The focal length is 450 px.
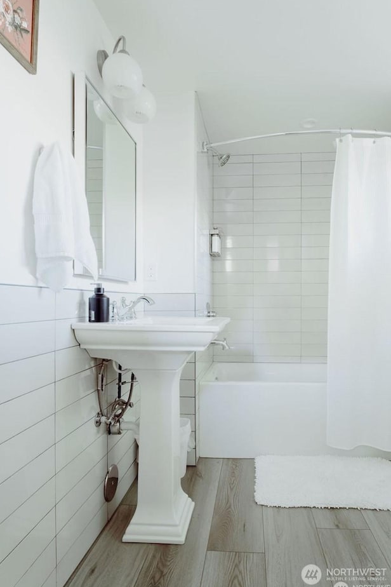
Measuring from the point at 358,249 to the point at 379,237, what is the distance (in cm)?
14

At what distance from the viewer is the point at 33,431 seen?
1388mm

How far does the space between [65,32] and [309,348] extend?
3.05 metres

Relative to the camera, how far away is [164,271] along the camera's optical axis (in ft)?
9.17

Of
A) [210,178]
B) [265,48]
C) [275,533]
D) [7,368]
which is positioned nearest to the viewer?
[7,368]

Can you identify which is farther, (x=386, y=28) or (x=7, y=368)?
(x=386, y=28)

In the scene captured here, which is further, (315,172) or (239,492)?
(315,172)

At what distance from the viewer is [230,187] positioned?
4.03 metres

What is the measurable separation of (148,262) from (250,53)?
1299mm

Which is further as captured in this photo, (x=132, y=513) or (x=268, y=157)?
(x=268, y=157)

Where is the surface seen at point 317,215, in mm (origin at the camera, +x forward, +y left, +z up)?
(3953, -1074, 687)

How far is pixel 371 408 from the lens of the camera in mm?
2555

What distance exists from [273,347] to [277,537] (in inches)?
85.3

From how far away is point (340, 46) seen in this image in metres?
2.28

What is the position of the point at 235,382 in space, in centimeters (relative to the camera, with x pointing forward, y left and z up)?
(290, -26, -58)

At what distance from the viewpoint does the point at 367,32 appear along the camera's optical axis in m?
2.17

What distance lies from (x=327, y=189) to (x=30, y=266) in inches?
125

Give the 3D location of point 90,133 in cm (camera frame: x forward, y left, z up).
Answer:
(196, 46, 70)

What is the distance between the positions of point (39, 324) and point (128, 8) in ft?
4.98

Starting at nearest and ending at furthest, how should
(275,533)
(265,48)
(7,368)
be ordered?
(7,368) → (275,533) → (265,48)

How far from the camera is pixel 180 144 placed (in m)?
2.78

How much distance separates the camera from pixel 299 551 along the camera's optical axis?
179 cm

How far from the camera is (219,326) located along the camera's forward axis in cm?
181
